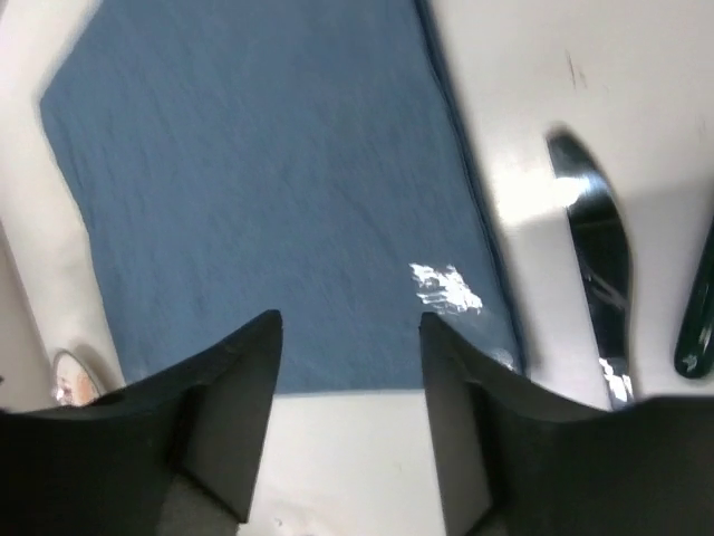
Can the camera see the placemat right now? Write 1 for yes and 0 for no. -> 1
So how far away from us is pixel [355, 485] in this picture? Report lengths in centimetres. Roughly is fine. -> 33 cm
